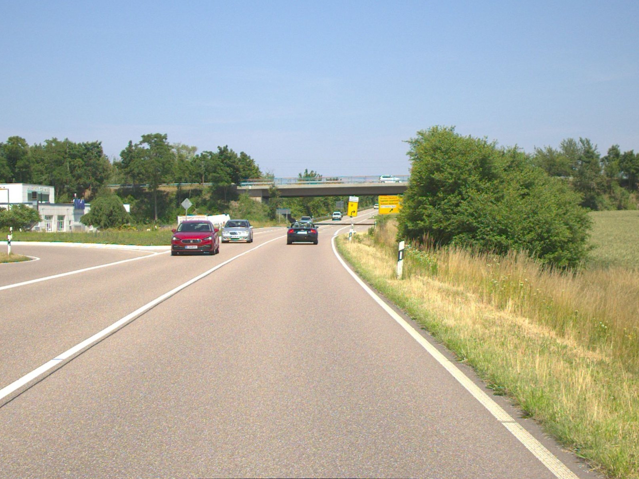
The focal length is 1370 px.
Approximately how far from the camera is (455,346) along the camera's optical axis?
16.0m

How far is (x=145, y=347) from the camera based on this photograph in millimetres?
15763

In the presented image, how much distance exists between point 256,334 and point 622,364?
464cm

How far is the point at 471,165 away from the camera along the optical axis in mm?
54452

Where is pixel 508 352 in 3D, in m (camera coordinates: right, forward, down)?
(1.97, 14.35, 1.17)

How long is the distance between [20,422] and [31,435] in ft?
2.51

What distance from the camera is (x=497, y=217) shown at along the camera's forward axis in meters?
52.6

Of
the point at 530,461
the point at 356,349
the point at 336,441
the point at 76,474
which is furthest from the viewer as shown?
the point at 356,349

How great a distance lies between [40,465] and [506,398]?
4.60m

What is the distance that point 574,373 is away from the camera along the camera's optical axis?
12832 millimetres

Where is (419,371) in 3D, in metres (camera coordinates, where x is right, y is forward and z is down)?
(1.00, 13.67, 1.30)

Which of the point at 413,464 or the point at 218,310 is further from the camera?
the point at 218,310

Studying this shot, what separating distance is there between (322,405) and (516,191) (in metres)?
43.9

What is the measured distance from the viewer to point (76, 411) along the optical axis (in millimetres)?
10495

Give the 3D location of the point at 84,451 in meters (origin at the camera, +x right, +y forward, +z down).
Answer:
(-1.52, 8.85, 1.37)

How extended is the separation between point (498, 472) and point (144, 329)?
35.3 ft

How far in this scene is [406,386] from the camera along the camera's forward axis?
12335 mm

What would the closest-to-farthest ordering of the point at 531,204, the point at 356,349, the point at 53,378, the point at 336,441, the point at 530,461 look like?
the point at 530,461
the point at 336,441
the point at 53,378
the point at 356,349
the point at 531,204

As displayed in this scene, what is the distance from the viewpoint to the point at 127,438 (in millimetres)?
9364

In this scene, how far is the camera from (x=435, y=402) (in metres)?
11.3

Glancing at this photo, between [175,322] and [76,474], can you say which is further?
[175,322]

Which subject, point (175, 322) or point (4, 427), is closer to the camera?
point (4, 427)

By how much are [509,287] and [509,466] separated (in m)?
18.7
